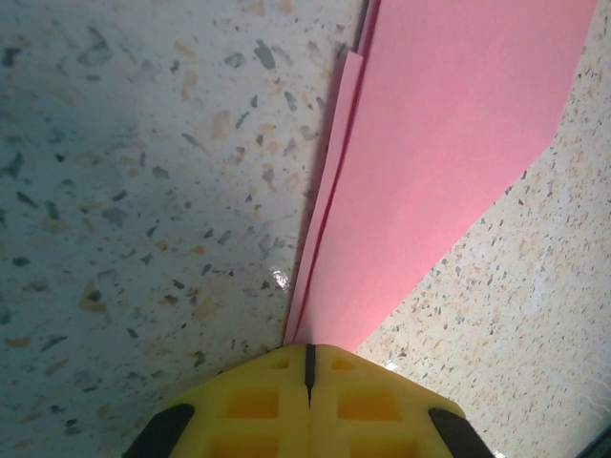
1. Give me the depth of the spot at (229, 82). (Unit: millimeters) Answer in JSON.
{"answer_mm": 64}
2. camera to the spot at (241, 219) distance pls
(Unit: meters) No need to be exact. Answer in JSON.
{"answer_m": 0.07}
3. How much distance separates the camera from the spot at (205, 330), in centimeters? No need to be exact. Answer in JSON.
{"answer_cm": 8}
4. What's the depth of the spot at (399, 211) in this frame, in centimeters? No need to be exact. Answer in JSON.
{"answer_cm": 10}
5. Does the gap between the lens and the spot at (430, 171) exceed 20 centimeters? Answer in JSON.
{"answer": false}
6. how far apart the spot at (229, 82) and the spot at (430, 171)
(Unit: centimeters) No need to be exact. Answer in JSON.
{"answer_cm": 6}
